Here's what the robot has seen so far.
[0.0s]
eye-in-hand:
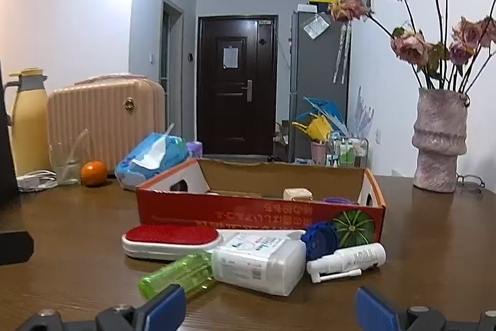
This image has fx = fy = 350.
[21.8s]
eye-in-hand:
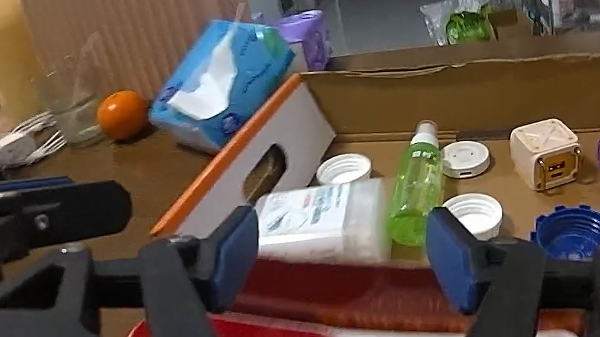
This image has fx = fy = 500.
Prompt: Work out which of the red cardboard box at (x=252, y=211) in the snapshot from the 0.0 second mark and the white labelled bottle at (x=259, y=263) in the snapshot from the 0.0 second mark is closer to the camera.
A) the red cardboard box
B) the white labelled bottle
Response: B

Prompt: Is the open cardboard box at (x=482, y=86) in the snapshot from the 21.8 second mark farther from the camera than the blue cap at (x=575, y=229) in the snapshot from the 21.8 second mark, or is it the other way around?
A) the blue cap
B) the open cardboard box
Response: B

